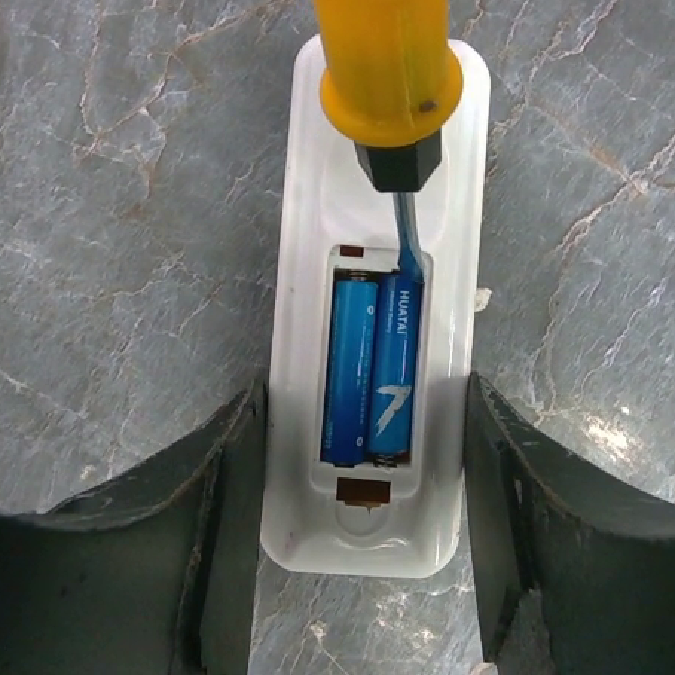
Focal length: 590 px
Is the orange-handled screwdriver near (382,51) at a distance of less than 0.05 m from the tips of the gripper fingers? nope
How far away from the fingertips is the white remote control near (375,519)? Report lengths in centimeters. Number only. 3.0
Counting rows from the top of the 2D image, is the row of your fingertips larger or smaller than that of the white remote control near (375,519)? smaller
